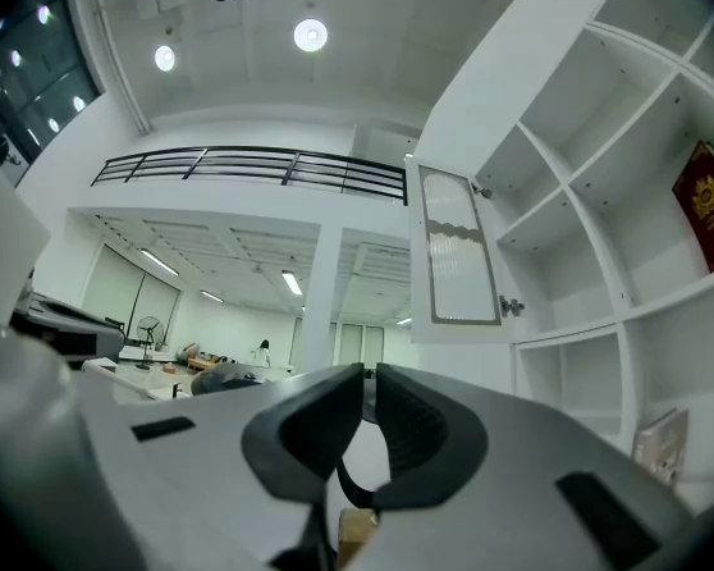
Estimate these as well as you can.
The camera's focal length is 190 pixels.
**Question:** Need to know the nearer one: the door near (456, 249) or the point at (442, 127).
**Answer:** Looks like the door near (456, 249).

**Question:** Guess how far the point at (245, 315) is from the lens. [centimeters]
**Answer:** The depth is 645.8 cm.

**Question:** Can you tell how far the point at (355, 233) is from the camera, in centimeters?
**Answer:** It's about 192.5 cm away.

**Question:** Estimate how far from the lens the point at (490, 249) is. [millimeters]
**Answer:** About 521 mm from the camera.

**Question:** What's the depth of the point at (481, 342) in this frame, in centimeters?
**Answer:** Roughly 42.0 cm.

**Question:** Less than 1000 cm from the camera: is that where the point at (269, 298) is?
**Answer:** yes

